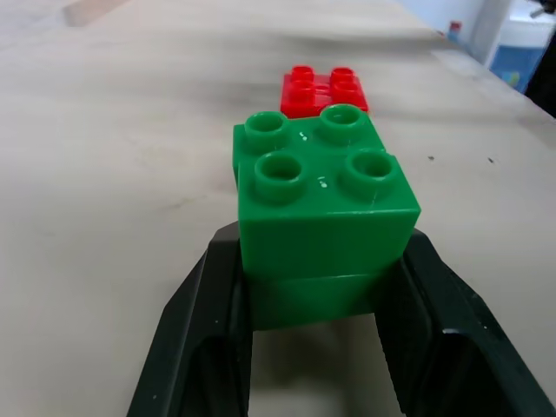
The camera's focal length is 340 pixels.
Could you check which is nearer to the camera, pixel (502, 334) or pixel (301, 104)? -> pixel (502, 334)
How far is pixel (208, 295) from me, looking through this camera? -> approximately 2.6 inches
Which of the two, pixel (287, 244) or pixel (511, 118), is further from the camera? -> pixel (511, 118)
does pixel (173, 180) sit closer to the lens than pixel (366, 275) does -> nope
